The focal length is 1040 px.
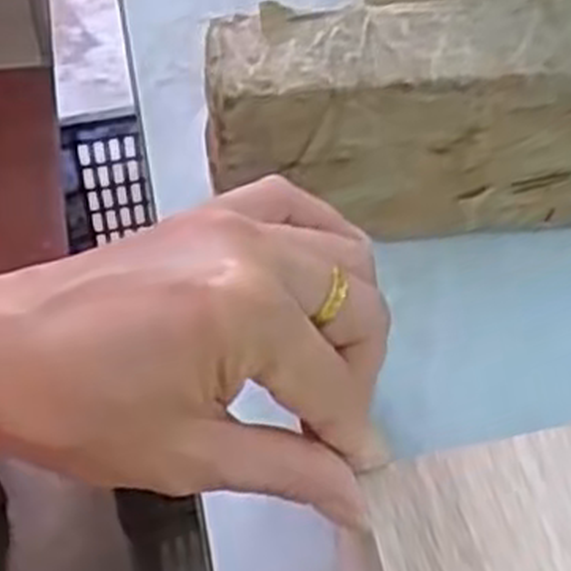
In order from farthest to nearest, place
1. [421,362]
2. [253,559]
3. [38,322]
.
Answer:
[421,362]
[253,559]
[38,322]

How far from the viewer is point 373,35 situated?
1.316 ft

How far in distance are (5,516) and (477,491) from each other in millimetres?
896

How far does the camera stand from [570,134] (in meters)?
0.419

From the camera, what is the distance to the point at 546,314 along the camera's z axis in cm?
45.1

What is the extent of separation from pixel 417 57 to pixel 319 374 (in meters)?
0.165

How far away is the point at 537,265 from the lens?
466 mm

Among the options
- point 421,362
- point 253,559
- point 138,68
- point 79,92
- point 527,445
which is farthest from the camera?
point 79,92

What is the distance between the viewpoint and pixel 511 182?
443 mm

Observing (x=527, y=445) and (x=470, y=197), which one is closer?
(x=527, y=445)

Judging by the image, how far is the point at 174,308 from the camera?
266 millimetres

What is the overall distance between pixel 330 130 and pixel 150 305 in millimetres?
158

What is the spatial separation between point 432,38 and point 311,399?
179 mm

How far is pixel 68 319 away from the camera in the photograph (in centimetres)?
27.2

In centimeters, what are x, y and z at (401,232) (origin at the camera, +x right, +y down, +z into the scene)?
(5.2, -2.4, 47.1)

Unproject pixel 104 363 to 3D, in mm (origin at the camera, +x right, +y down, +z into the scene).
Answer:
(-46, 20, 266)

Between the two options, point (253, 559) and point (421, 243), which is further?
point (421, 243)

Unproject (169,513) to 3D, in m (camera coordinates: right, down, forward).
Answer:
(-0.122, 0.240, 1.084)

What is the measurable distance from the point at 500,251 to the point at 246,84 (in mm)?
149

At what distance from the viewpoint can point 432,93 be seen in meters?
0.393

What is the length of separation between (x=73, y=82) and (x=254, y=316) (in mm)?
1325

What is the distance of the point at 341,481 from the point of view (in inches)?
11.82

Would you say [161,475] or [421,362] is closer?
[161,475]
